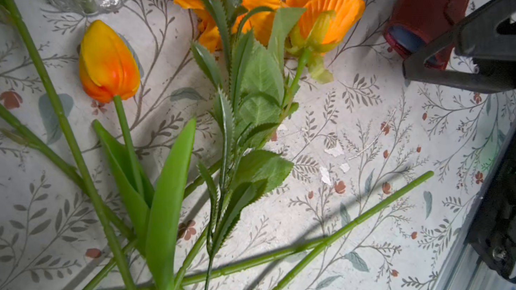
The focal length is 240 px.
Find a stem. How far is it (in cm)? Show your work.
Position in the image: (116, 99)
Opposite edges: (116, 95), (142, 196)
Size in pixels = √((142 − 116)² + (196 − 95)²) = 104 px
True size ≈ 6.1 cm
Distance from the camera = focal length × true size / size in pixels = 240 × 6.1 / 104 = 14.1 cm
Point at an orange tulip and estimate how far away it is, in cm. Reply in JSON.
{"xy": [109, 69], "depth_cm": 14.1}
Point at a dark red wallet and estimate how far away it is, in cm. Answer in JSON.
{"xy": [432, 3], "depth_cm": 23.8}
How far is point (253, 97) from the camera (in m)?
0.155
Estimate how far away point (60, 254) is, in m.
0.152
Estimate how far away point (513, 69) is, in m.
0.177
